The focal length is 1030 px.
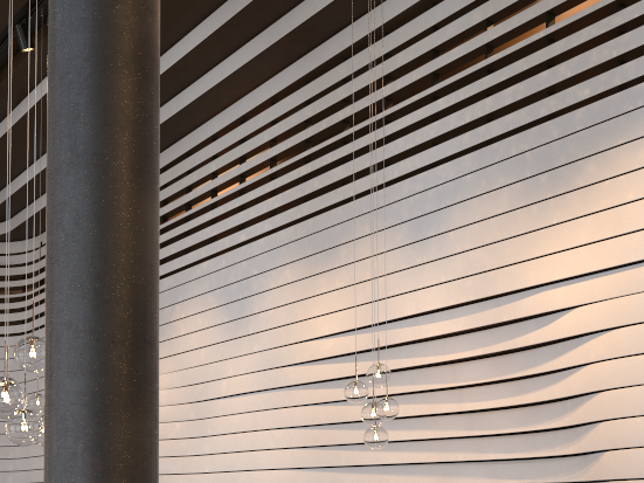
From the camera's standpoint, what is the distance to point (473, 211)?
7.22 metres

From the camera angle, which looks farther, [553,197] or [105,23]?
[553,197]

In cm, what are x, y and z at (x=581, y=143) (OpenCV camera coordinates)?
(160, -60, 646)

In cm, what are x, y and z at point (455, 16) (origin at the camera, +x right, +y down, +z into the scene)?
(99, -162, 793)

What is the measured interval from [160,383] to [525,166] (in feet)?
18.2

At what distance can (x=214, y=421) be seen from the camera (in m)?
10.00

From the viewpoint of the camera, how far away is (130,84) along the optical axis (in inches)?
144

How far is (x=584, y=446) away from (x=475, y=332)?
126 centimetres

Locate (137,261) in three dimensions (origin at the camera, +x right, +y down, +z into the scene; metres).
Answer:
(-0.61, 0.07, 3.53)

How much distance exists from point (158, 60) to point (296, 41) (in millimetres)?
5525

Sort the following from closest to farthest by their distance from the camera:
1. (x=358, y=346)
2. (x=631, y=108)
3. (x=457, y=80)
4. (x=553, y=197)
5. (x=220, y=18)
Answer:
(x=631, y=108)
(x=553, y=197)
(x=457, y=80)
(x=358, y=346)
(x=220, y=18)

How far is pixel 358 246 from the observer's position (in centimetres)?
834

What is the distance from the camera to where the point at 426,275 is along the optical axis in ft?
24.8

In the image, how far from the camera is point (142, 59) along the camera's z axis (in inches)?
146

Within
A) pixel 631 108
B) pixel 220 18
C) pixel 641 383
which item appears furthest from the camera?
pixel 220 18

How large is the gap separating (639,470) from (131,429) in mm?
3292

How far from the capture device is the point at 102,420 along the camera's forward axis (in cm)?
334

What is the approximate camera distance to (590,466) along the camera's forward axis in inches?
248

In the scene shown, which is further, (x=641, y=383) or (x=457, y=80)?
(x=457, y=80)

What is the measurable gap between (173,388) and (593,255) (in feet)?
18.7

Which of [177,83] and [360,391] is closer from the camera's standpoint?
[360,391]

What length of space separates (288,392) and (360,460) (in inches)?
41.4

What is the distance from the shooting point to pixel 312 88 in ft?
30.9
